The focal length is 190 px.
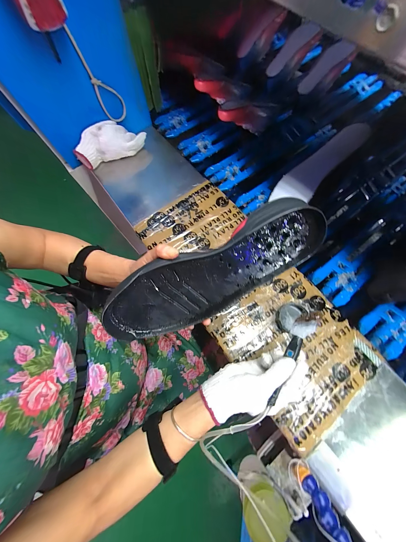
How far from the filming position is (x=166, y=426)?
297 mm

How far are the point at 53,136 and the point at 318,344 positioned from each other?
77.1cm

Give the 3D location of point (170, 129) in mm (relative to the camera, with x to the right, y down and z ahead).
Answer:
(-107, -472, 644)

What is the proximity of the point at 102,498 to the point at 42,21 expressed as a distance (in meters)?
0.71

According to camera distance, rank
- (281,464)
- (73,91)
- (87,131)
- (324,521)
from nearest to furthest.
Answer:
1. (324,521)
2. (281,464)
3. (73,91)
4. (87,131)

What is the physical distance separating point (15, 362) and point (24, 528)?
17.9cm

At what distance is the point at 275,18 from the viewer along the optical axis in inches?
25.20

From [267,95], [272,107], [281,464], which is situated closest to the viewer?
[281,464]

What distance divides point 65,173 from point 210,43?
6.619ft

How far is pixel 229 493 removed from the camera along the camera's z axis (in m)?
0.86

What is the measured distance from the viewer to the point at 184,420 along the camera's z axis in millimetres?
290

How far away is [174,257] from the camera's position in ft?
0.80

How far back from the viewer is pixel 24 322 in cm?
19.0

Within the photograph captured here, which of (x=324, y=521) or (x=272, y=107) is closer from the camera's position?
(x=324, y=521)

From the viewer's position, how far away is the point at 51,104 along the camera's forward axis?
17.10 inches

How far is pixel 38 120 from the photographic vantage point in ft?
1.46

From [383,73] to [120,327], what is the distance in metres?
1.18

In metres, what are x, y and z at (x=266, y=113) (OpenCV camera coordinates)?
(0.193, -0.474, 0.583)

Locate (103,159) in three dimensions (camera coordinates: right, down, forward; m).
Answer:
(-0.282, -0.317, 0.550)

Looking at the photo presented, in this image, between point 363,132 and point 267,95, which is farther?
point 267,95

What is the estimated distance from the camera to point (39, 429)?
0.18 m

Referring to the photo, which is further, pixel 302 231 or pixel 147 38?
pixel 147 38

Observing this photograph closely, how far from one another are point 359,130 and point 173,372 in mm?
691
